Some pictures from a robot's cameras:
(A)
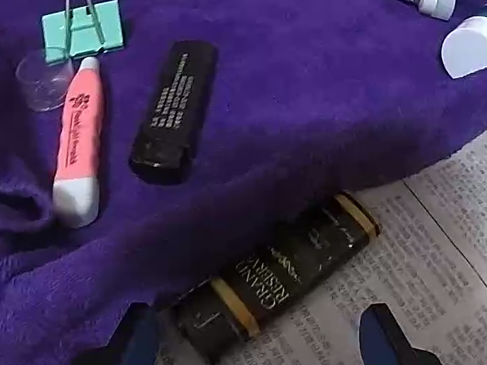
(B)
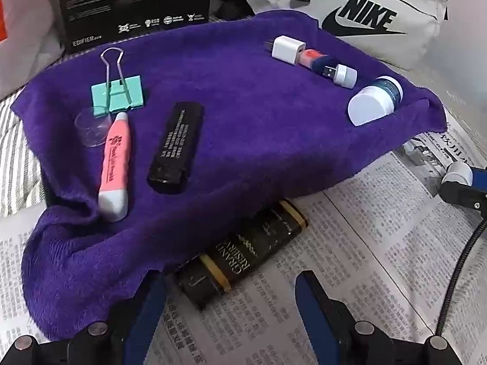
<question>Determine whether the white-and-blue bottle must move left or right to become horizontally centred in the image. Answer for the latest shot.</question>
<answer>left</answer>
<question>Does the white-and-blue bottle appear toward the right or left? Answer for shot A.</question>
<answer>right</answer>
